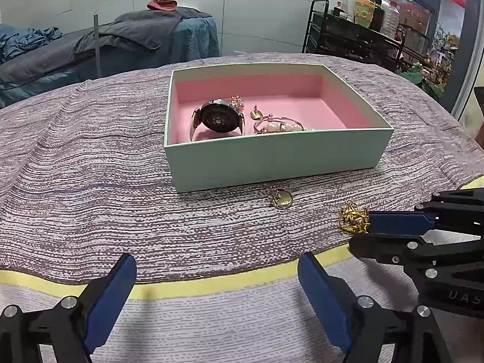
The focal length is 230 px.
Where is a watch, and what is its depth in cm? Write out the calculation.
Position in the image: (221, 115)
Edge pixels: (190, 122), (243, 115)
Span in the image = √((243 − 190)² + (122 − 115)²) = 53 px
True span ≈ 5.0 cm
Depth = focal length × true span / span in the image = 230 × 5.0 / 53 = 21.7 cm
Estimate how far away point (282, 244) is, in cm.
15.1
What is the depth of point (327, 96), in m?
0.255
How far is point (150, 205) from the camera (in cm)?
17.4
